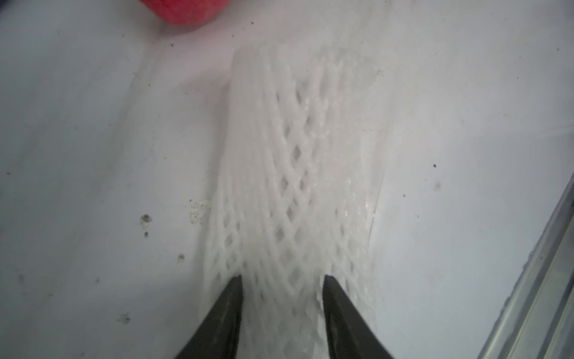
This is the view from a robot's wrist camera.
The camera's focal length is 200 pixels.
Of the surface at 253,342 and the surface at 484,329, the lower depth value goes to the surface at 253,342.
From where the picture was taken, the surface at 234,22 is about 0.114m away.
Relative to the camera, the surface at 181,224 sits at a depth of 0.096m.
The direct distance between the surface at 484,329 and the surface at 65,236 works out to 0.242m.
